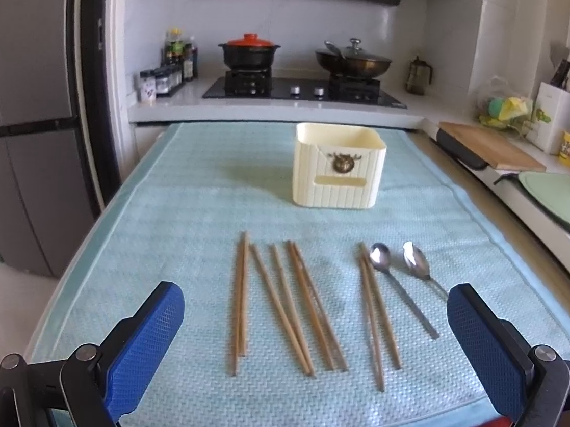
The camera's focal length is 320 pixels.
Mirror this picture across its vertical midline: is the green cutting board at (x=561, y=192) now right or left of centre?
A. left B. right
A. left

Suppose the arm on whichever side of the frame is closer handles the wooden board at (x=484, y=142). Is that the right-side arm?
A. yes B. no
A. yes

